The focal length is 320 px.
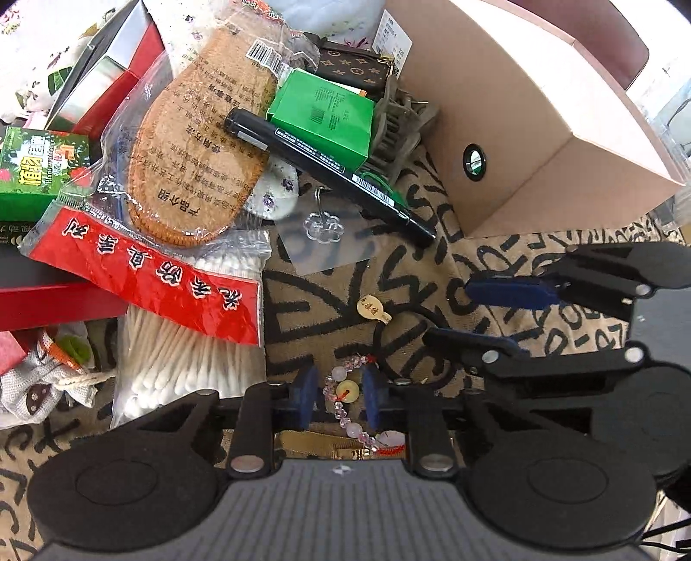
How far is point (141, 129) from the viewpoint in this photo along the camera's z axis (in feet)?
0.37

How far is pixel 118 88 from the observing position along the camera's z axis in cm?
11.2

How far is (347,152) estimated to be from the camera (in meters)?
0.17

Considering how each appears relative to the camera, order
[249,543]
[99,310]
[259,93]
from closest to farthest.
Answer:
[249,543] < [99,310] < [259,93]

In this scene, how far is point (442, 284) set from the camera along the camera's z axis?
189 mm

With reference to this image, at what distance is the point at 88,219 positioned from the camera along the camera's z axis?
0.10 metres

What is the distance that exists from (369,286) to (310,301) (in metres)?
0.04

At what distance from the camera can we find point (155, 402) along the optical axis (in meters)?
0.11

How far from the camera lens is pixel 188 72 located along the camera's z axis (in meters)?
0.13

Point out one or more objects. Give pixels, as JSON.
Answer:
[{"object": "gold watch band", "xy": [320, 445]}, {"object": "bead bracelet", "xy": [347, 395]}]

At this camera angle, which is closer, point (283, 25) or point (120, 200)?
point (120, 200)

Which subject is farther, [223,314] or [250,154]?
[250,154]

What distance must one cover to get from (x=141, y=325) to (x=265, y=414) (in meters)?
0.08

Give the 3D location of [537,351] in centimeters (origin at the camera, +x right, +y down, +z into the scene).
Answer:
(13.6, 4.0, 18.8)

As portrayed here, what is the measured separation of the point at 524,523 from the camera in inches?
1.49

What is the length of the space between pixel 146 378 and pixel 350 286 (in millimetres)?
115

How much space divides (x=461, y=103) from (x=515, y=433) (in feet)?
0.67

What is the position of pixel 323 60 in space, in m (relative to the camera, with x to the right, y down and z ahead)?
(-0.015, -0.202, 0.224)
